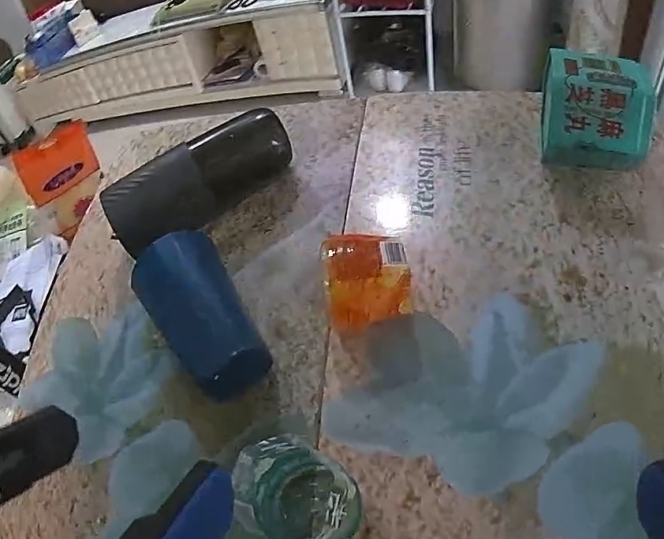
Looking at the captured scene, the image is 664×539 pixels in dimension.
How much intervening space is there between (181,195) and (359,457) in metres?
0.261

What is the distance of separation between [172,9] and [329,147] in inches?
61.61

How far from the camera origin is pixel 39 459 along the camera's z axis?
4.45 inches

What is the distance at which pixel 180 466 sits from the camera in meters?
0.326

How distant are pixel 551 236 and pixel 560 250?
1.5cm

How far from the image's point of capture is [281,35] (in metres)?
1.602

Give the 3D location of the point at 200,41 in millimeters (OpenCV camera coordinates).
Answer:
(-573, -926, 1778)

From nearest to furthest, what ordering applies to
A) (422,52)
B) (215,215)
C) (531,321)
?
(531,321) → (215,215) → (422,52)

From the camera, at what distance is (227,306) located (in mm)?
328

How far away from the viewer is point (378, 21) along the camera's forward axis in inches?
64.84

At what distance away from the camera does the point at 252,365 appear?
32.6cm

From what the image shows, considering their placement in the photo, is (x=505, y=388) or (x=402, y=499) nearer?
(x=402, y=499)

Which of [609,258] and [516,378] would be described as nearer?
[516,378]

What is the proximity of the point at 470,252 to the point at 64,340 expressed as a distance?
0.389m

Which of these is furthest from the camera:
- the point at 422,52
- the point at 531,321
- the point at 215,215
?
the point at 422,52

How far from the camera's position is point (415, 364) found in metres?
0.330

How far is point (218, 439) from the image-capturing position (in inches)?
13.06

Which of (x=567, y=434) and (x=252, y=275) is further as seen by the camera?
(x=252, y=275)

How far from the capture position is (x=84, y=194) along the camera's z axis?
2.963 feet

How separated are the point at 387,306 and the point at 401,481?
11.5 cm

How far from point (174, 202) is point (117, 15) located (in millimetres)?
2172

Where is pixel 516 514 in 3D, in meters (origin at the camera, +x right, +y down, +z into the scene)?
(0.110, 0.151, 0.255)

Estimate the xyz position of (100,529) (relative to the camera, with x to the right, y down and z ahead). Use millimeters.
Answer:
(-194, 191, 310)
